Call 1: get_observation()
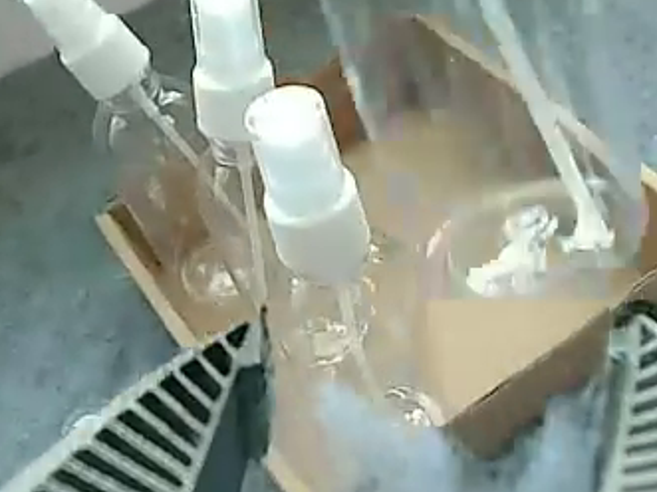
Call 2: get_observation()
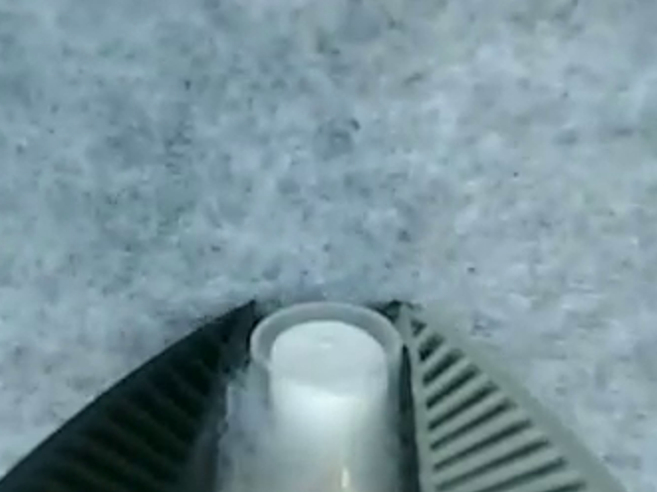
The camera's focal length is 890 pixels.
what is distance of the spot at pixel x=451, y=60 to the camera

Relative to the camera, the spot at pixel x=451, y=60 sits at a depth of 95 millimetres.

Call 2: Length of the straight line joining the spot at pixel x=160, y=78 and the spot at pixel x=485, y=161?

The spot at pixel x=160, y=78 and the spot at pixel x=485, y=161 sit about 38 millimetres from each other.

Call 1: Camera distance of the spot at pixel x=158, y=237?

As far as I can tell, the spot at pixel x=158, y=237 is 327 millimetres from the camera.

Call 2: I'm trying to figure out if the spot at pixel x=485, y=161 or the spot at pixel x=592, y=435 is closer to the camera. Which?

Between the spot at pixel x=592, y=435 and the spot at pixel x=485, y=161, the nearer to the camera turns out to be the spot at pixel x=485, y=161.

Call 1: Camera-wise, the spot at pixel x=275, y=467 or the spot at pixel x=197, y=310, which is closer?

When the spot at pixel x=275, y=467 and the spot at pixel x=197, y=310 are compared by distance to the camera, the closer is the spot at pixel x=275, y=467.

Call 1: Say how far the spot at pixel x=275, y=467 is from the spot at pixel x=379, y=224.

The actual distance between the spot at pixel x=275, y=467 and the spot at pixel x=379, y=224 is close to 129 millimetres.

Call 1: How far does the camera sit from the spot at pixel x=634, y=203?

The photo places the spot at pixel x=634, y=203 at a depth of 302 millimetres.

